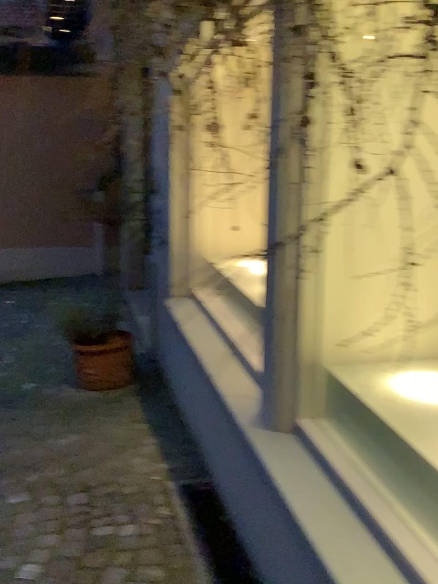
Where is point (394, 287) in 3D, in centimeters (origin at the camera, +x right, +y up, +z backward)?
(53, 2, -234)

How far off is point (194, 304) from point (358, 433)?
1.64 meters

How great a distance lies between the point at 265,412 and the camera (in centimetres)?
237

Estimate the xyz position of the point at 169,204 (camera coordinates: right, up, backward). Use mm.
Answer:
(-251, 439, -3806)

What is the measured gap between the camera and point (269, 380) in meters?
2.34

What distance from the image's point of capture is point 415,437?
181 cm

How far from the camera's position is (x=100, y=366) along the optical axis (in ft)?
14.0

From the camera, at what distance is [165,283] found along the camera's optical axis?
398cm

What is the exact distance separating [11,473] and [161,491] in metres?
0.71

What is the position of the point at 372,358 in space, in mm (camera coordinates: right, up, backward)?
(471, -203, -2357)

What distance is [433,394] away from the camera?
6.87 feet

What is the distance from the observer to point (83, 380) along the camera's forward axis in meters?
4.30

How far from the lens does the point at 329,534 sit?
1.81m

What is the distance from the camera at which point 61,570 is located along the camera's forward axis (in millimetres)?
2481
